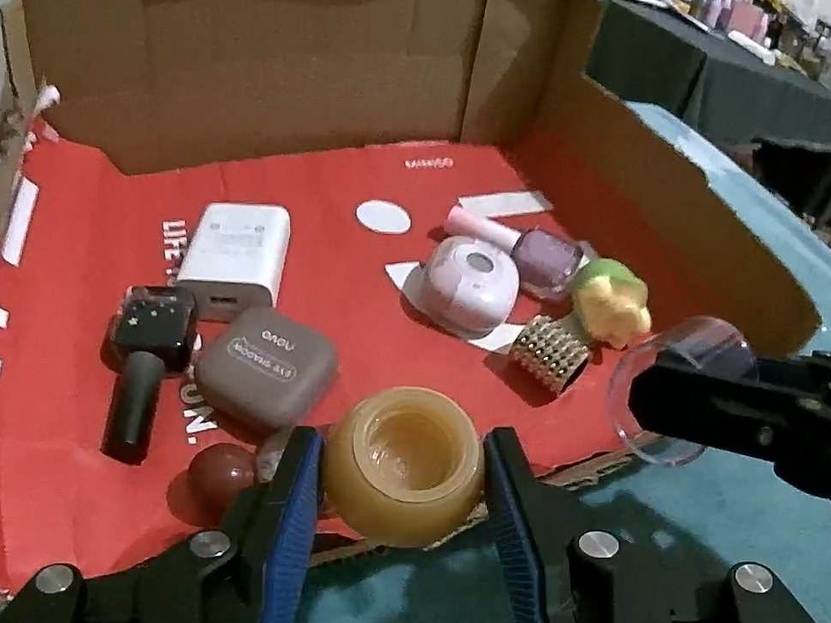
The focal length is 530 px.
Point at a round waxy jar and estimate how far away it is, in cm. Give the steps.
Location: (406, 478)
Edge pixels: (402, 386), (402, 548)
Span in the image = 548 - 386 = 162 px
True span ≈ 3.4 cm
Depth = focal length · true span / span in the image = 530 · 3.4 / 162 = 11.1 cm
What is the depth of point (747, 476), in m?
0.21
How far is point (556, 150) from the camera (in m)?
0.36
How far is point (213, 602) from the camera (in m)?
0.07
